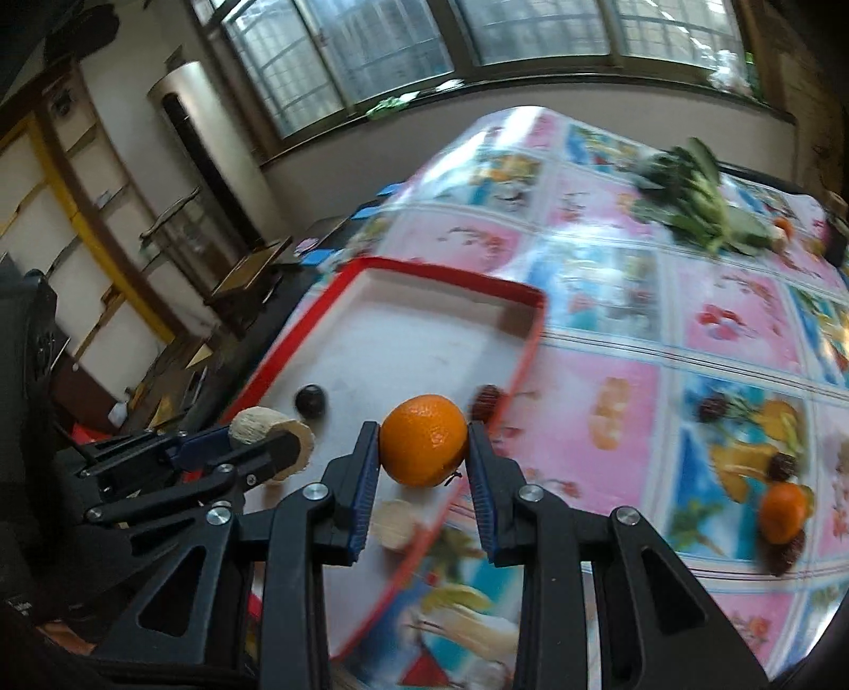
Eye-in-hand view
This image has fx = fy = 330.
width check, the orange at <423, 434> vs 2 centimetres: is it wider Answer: yep
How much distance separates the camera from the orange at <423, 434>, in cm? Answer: about 10.6 centimetres
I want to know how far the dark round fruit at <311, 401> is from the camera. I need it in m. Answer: about 0.242 metres
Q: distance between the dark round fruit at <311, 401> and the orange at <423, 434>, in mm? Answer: about 161 millimetres
